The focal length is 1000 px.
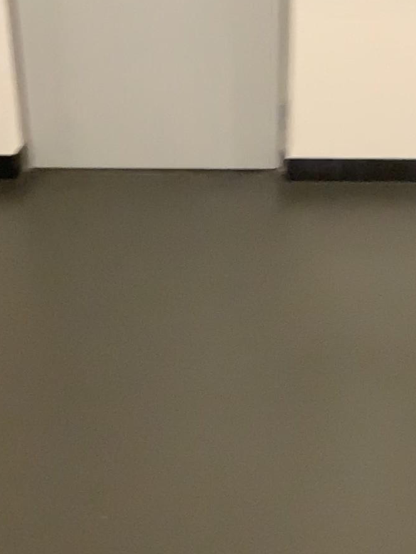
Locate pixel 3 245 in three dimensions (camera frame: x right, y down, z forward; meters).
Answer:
(-0.67, -0.11, 3.39)

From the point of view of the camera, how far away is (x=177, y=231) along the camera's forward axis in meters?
3.47

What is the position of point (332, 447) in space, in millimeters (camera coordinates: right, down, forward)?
(291, 398, 2336)

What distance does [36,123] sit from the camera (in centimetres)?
392

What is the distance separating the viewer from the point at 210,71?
381 centimetres

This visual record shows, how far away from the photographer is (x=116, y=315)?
116 inches

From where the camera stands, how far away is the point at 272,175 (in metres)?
3.91

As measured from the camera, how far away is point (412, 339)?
2.78m

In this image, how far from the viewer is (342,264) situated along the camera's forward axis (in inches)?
127

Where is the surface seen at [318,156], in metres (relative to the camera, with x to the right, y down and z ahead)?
(0.42, -0.46, 3.81)

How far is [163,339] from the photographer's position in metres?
2.81

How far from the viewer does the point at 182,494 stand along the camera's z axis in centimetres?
220
